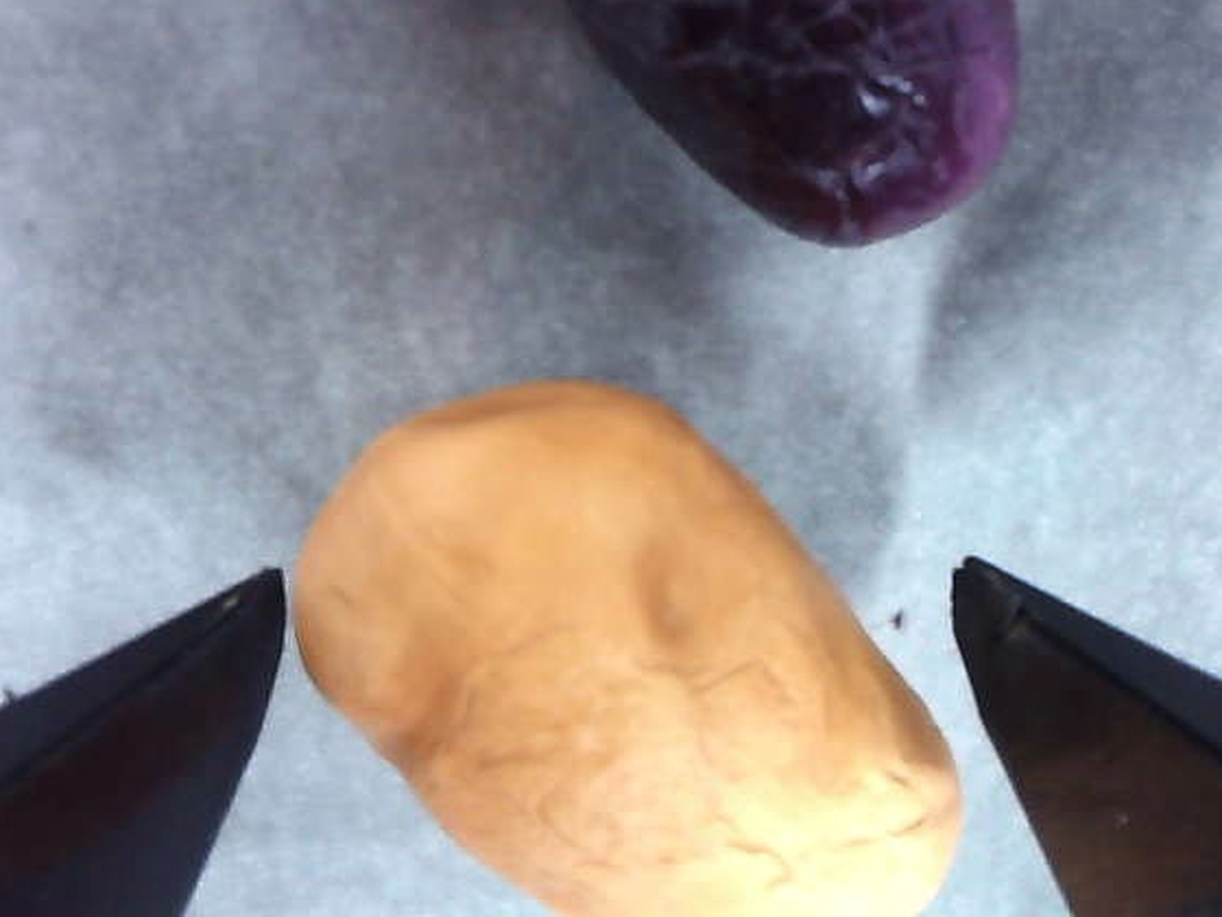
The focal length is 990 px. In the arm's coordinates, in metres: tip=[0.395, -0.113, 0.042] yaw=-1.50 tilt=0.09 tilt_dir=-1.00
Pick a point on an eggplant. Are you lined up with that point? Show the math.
Eggplant: pixel (808, 22)
Spot straight below the gripper: (622, 595)
Gap right in the picture ≈ 0.019 m
Gap up in the picture ≈ 0.071 m
Picture right, in the arm's axes = (cos(yaw), sin(yaw)) = (cos(-1.50), sin(-1.50)) = (0.071, -0.997)
Picture up, in the arm's axes = (-sin(yaw), cos(yaw)) = (0.997, 0.071)
Move = gap right × picture right + gap up × picture up = 0.019 × (0.071, -0.997) + 0.071 × (0.997, 0.071) = (0.072, -0.014) m
Goal = tip + move = (0.395, -0.113) + (0.072, -0.014) = (0.467, -0.127) m
Distance to move = √(0.072² + (-0.014)²) = 0.073 m
Lined up (within 0.02 m)? 0.073 ≥ 0.02, so no
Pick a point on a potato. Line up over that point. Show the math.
Potato: pixel (559, 612)
Spot straight below the gripper: (622, 595)
Gap right in the picture ≈ -0.008 m
Gap up in the picture ≈ 0.012 m
Picture right, in the arm's axes = (cos(yaw), sin(yaw)) = (cos(-1.50), sin(-1.50)) = (0.071, -0.997)
Picture up, in the arm's axes = (-sin(yaw), cos(yaw)) = (0.997, 0.071)
Move = gap right × picture right + gap up × picture up = -0.008 × (0.071, -0.997) + 0.012 × (0.997, 0.071) = (0.011, 0.009) m
Goal = tip + move = (0.395, -0.113) + (0.011, 0.009) = (0.406, -0.104) m
Distance to move = √(0.011² + 0.009²) = 0.014 m
Lined up already (within 0.02 m)? 0.014 < 0.02, so yes
